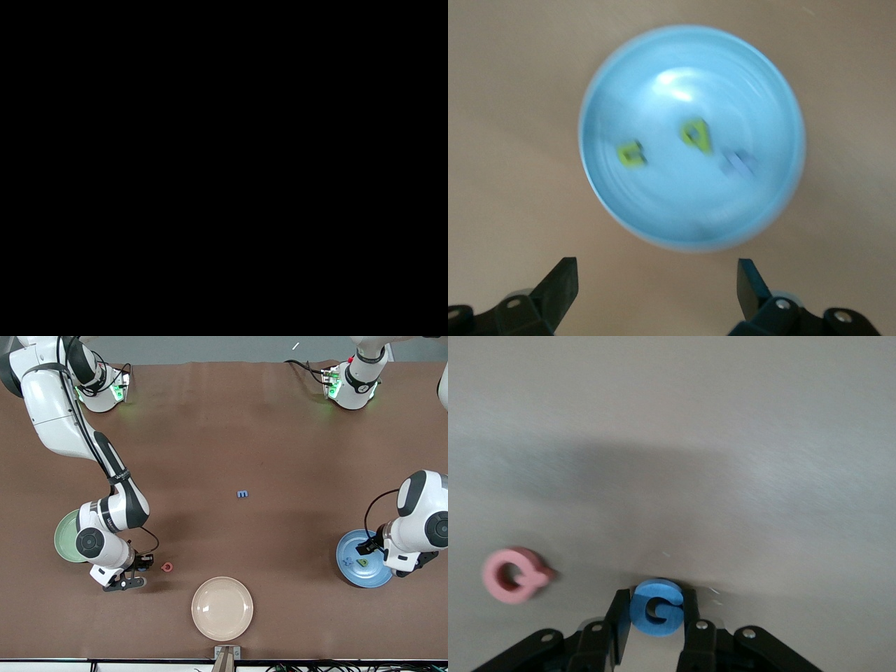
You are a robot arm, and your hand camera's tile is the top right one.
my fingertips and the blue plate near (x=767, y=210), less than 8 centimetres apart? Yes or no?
no
